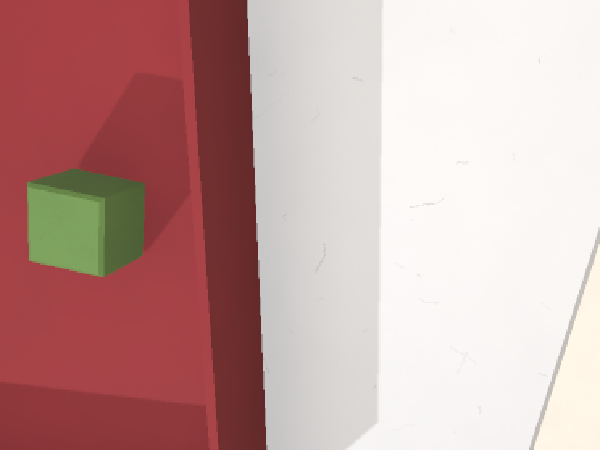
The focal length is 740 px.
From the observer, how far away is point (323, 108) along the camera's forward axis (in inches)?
10.71

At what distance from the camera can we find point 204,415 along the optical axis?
1.048ft

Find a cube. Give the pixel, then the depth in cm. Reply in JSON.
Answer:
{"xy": [86, 221], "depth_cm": 27.6}

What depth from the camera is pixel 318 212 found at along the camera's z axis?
0.927ft

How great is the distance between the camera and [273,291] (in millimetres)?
297
